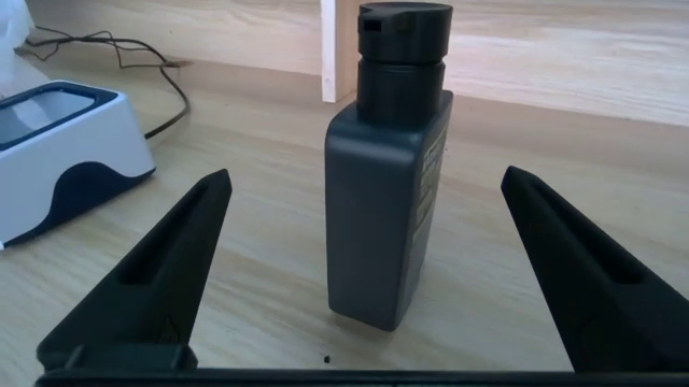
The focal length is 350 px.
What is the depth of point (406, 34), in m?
0.10
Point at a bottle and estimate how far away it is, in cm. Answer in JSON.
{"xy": [385, 134], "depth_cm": 11.1}
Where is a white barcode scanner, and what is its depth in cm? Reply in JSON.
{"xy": [75, 154], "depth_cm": 21.8}
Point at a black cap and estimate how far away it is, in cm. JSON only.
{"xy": [403, 27], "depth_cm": 10.0}
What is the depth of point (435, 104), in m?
0.12
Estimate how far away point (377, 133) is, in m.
0.11
